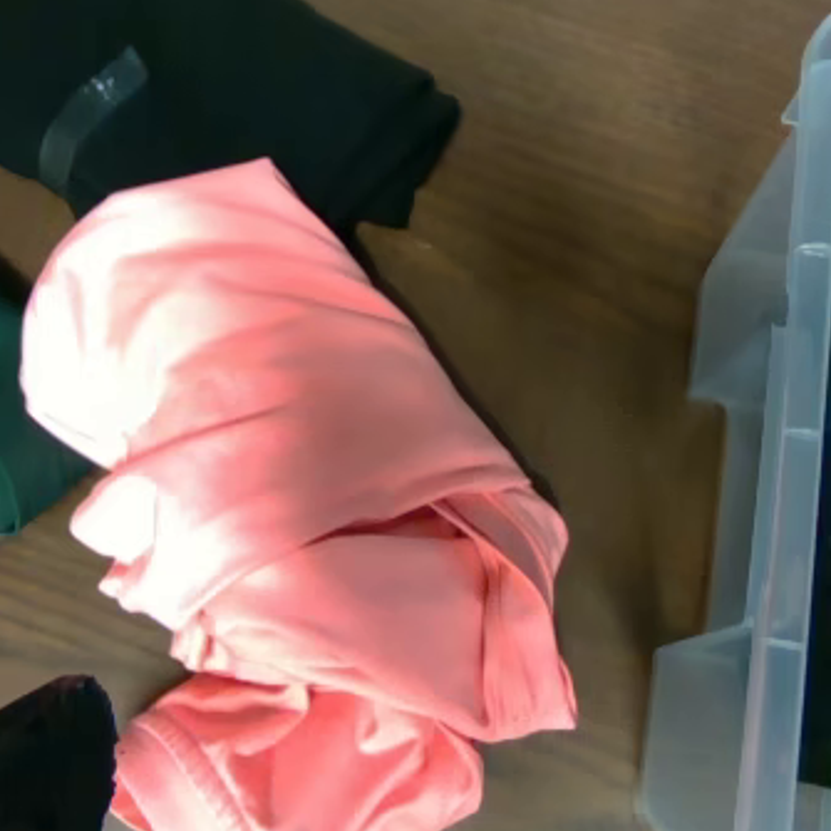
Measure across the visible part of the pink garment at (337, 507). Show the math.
True span ≈ 13.9 cm
Endpoints: (113, 556), (518, 469)
Span in pixels = √((518 - 113)² + (556 - 469)²) = 414 px
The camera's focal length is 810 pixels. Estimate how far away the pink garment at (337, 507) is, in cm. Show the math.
Distance = focal length · true span / span in pixels = 810 · 13.9 / 414 = 27.2 cm
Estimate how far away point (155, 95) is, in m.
0.294
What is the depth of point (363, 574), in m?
0.248
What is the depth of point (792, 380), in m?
0.199
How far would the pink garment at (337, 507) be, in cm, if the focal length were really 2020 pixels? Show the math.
Distance = focal length · true span / span in pixels = 2020 · 13.9 / 414 = 67.8 cm
